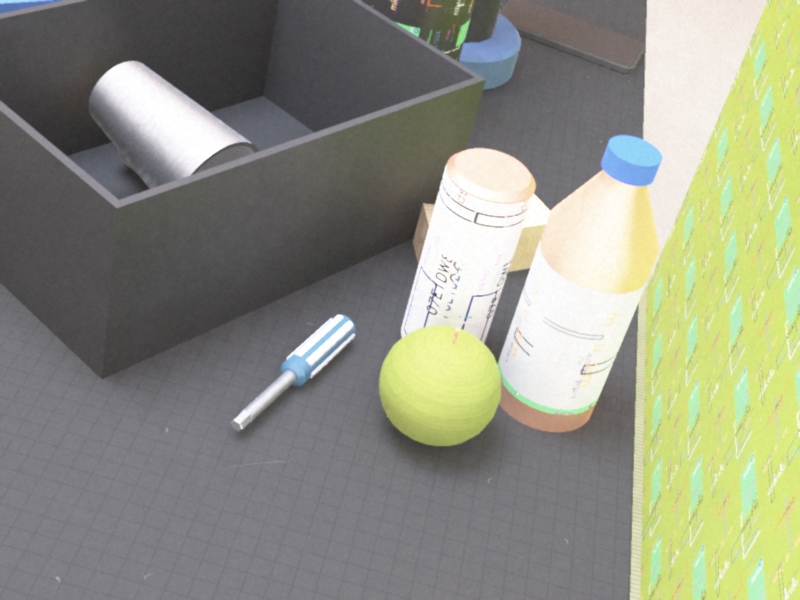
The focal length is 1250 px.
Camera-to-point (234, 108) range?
In this image, the depth of point (234, 108) is roughly 96.8 centimetres.
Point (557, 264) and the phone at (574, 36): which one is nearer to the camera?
Measured from the camera, the closer of point (557, 264) and the phone at (574, 36) is point (557, 264).
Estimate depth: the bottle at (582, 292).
The bottle at (582, 292) has a depth from the camera of 69.4 centimetres.
